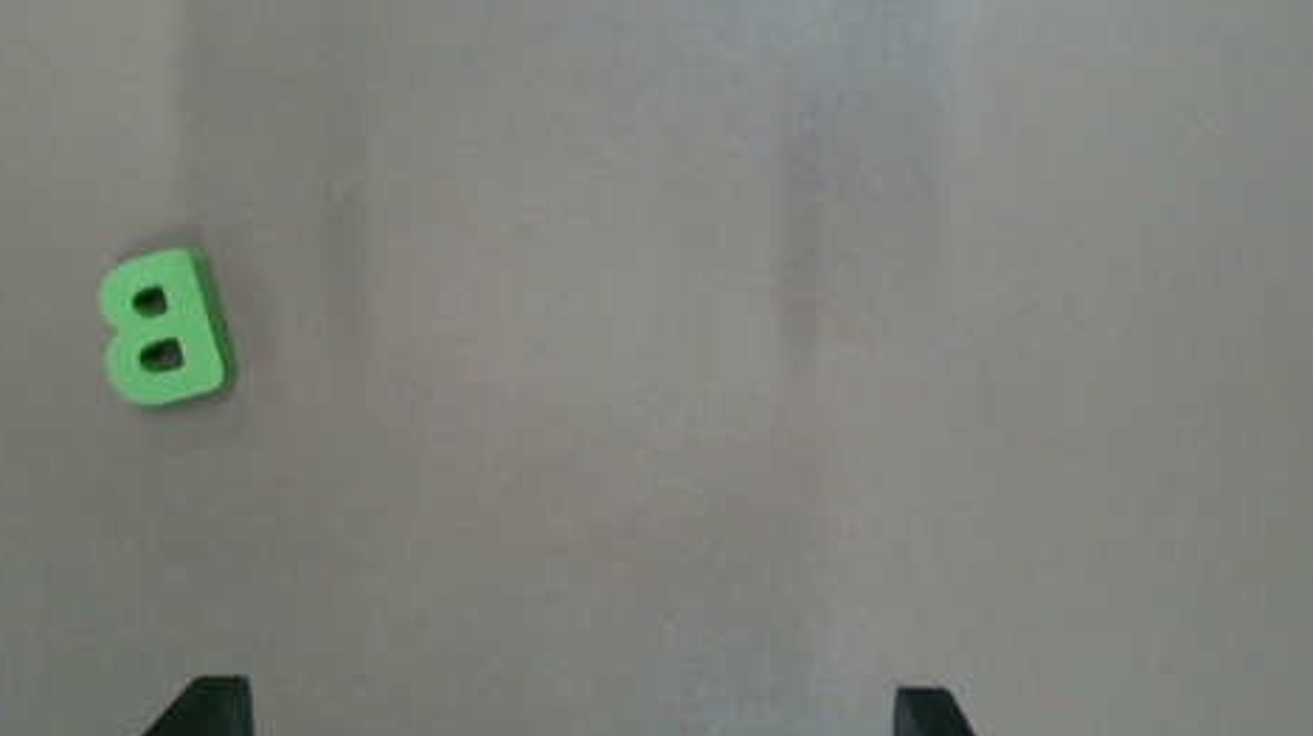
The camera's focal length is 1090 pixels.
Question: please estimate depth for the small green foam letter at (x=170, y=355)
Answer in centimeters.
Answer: around 23.7 cm

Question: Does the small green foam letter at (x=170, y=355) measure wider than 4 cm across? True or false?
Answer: false

